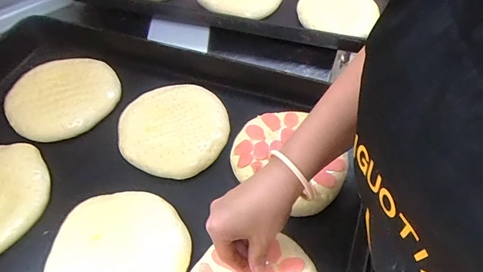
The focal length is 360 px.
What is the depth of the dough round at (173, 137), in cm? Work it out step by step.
Opposite edges: (117, 132), (230, 132)
Physical size ≈ 15.5 cm
Apparent size = 230 − 117 = 113 px
Distance from the camera = focal length × physical size / apparent size = 360 × 15.5 / 113 = 49.4 cm
